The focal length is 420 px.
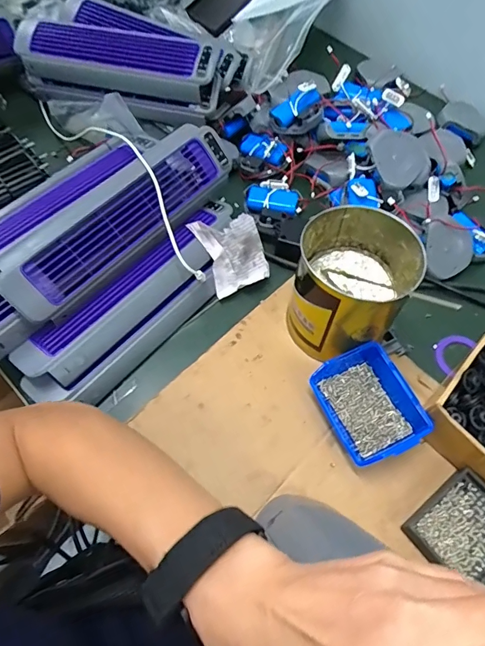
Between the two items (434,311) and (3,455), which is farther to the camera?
(434,311)

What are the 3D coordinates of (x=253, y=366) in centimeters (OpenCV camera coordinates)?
(1.2, 4.9, 46.7)

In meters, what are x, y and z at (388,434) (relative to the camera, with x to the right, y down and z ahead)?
(0.149, 0.114, 0.410)

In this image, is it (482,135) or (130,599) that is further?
(482,135)

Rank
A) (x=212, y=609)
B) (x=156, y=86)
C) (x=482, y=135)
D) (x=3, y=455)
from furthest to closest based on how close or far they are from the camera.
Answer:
(x=482, y=135) → (x=156, y=86) → (x=3, y=455) → (x=212, y=609)

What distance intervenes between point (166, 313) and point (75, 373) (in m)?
0.115

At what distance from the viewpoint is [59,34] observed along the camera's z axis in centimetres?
57.4

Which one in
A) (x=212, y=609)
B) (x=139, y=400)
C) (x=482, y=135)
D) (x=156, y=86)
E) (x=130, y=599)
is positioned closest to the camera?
(x=212, y=609)

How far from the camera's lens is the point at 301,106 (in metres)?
0.583

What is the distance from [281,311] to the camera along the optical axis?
503mm

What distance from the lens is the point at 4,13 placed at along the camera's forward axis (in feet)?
2.077

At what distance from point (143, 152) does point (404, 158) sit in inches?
12.92

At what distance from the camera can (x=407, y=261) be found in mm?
432

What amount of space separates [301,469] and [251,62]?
56.7cm

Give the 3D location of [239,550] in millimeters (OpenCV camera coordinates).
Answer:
(-1, 112, 198)

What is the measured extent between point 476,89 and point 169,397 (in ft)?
3.463

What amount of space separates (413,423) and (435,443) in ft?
0.110

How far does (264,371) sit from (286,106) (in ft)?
1.218

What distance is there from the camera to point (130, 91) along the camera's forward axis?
59.8cm

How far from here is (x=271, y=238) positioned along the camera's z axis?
21.71 inches

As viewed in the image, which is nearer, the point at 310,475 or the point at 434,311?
the point at 310,475

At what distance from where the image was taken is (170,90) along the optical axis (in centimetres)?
57.2

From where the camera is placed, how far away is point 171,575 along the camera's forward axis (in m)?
0.194
